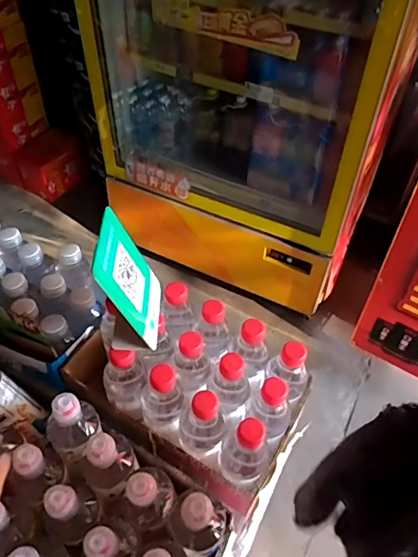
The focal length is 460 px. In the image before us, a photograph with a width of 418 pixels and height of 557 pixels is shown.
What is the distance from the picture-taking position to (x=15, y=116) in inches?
83.37

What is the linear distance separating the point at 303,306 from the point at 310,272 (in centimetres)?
17.7

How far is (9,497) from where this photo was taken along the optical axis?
554 mm

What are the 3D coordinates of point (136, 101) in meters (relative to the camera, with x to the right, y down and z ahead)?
(-0.364, -0.891, 2.280)

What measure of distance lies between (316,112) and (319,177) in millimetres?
456

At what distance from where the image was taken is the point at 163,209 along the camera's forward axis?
170.9cm

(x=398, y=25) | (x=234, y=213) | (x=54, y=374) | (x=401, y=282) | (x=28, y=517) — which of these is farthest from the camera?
(x=234, y=213)

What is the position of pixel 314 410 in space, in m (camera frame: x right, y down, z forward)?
(0.355, 0.447, 1.550)

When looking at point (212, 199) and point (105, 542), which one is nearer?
point (105, 542)

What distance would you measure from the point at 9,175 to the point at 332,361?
176.1cm

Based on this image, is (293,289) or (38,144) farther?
(38,144)

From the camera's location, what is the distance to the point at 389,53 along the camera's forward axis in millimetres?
1017

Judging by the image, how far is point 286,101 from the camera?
131.7cm

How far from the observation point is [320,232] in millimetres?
1442

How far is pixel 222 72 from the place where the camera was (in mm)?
1456

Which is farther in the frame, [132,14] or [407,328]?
[132,14]

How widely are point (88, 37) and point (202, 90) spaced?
392 mm

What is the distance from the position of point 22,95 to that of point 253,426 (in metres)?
2.112

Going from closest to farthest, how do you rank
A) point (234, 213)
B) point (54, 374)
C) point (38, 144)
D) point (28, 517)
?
point (28, 517) → point (54, 374) → point (234, 213) → point (38, 144)

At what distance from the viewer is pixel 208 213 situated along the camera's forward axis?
5.309 feet

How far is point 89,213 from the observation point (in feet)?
7.270

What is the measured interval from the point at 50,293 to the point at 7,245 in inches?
6.10

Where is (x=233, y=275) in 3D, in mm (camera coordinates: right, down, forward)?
(94, -11, 1756)
